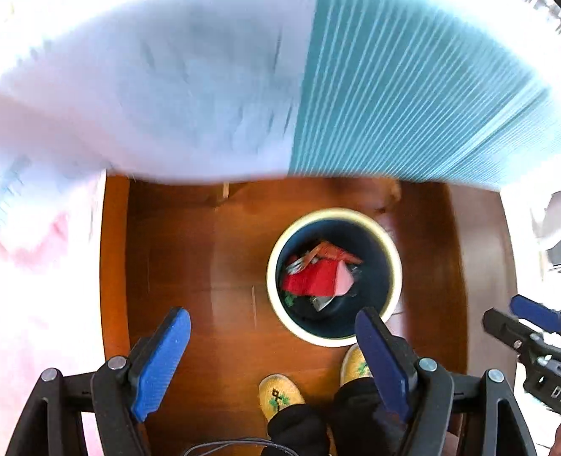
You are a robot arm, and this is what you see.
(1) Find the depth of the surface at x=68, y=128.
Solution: Approx. 4.0 inches.
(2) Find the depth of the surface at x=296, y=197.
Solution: Approx. 28.5 inches.
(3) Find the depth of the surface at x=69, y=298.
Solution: Approx. 11.1 inches.
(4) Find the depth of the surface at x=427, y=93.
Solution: Approx. 3.8 inches.
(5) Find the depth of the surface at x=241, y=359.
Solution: Approx. 24.3 inches.
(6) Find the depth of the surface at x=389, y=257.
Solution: Approx. 17.7 inches.
